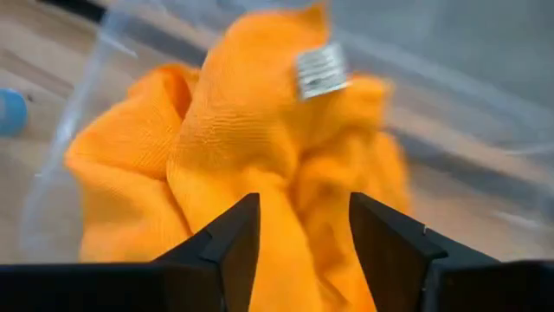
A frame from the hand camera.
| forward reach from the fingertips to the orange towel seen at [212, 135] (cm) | 2.4 |
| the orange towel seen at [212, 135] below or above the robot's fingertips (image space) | above |
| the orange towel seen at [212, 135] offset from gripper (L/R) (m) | 0.041 left |
